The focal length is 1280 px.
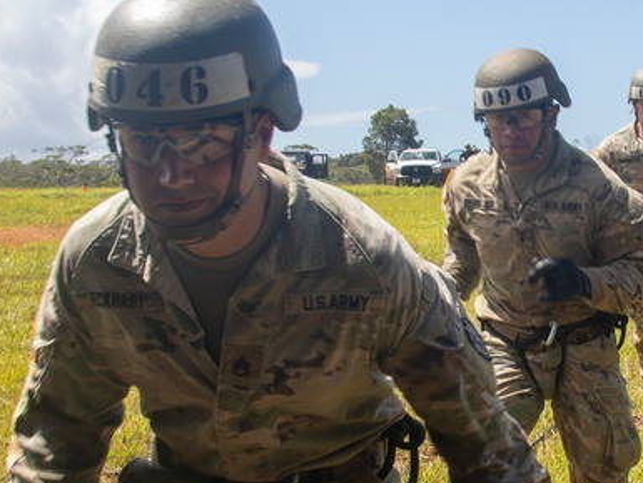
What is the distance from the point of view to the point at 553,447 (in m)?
7.50

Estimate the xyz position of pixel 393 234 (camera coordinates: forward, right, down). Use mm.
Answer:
(2966, 167, -15)

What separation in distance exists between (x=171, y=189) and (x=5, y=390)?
23.2 feet

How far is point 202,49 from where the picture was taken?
2818 millimetres

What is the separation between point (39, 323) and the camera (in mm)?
3221

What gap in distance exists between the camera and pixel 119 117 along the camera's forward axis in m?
2.79

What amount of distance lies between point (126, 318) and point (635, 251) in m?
2.84

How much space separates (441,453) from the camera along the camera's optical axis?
9.81 feet

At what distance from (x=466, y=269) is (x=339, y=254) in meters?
2.86

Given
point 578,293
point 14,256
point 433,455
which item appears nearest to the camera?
point 578,293

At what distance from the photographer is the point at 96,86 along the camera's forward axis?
2.86 metres

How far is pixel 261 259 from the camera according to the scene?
2928 mm

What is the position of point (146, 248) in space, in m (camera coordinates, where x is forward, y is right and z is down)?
(2.99, -0.41, 0.02)

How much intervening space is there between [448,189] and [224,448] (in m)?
2.89

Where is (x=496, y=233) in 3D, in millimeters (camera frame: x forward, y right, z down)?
(5400, 744, -35)

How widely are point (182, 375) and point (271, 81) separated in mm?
707

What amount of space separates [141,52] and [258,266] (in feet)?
1.74

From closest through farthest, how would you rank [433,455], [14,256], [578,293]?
[578,293], [433,455], [14,256]

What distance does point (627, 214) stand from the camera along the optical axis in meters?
5.22

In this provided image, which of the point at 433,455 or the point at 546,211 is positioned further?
the point at 433,455

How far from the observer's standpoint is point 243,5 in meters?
2.95

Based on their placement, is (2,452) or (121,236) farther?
(2,452)
